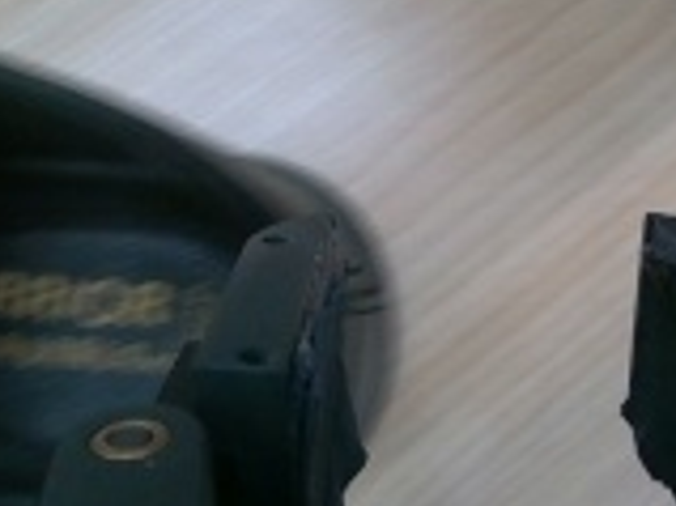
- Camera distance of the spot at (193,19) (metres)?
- roughly 0.226 metres
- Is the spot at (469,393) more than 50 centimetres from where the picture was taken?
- nope
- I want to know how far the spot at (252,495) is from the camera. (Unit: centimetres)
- roughly 7.8 centimetres
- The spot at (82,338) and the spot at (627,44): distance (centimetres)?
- roughly 15.1 centimetres
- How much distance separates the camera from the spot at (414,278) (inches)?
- roughly 8.8 inches
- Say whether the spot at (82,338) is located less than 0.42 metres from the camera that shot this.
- yep
